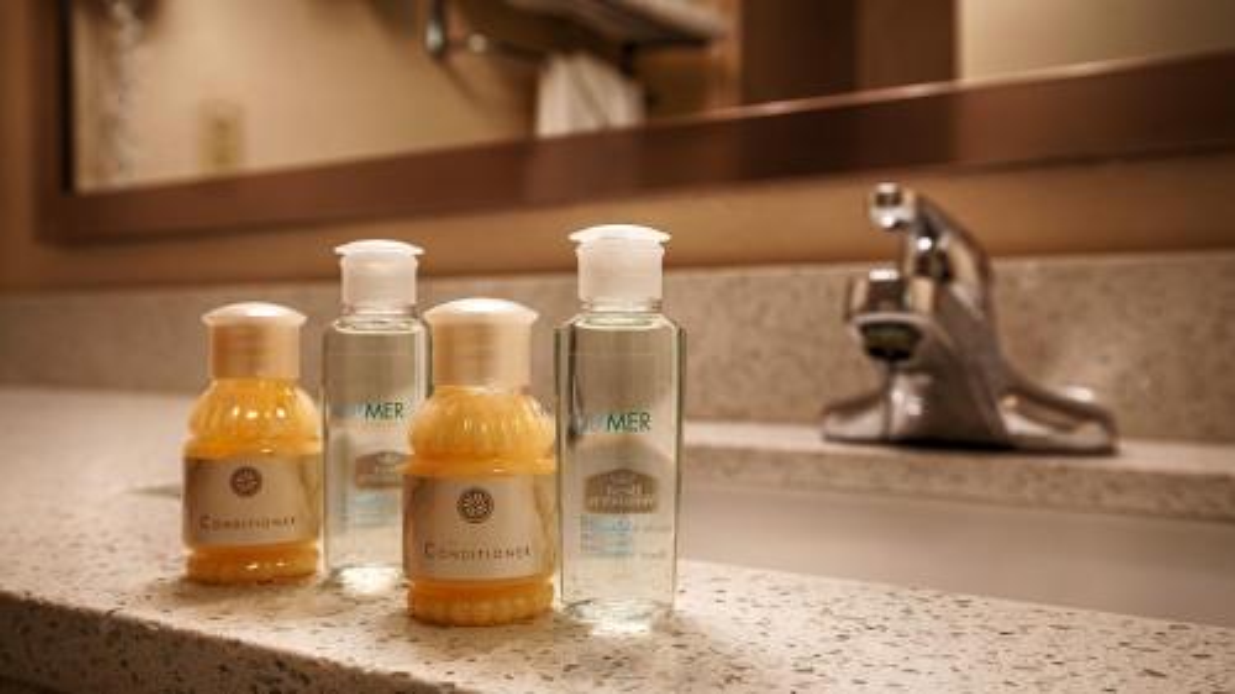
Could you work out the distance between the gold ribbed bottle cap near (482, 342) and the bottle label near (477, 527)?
4.4 centimeters

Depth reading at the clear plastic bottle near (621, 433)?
42.1 centimeters

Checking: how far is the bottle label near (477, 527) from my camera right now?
41.0 centimeters

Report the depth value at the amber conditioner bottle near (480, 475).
41.2 centimeters

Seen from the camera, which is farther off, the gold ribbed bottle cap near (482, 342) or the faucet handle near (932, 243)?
the faucet handle

